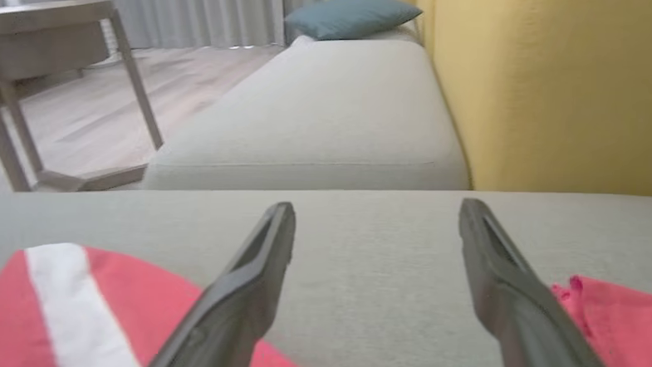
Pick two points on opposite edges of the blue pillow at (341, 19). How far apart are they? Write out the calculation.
Actual span: about 51.0 cm
Edges: (296, 28), (413, 5)
Span in the image = sqrt((413 - 296)^2 + (28 - 5)^2) = 119 px
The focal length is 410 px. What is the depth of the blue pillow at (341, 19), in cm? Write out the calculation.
Distance from the camera = focal length * actual span / span in the image = 410 * 51.0 / 119 = 175.7 cm
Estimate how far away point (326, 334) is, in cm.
28.3
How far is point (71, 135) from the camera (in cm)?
180.3
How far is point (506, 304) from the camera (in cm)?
7.7
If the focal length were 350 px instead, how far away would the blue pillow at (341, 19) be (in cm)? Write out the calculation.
Distance from the camera = focal length * actual span / span in the image = 350 * 51.0 / 119 = 150.0 cm
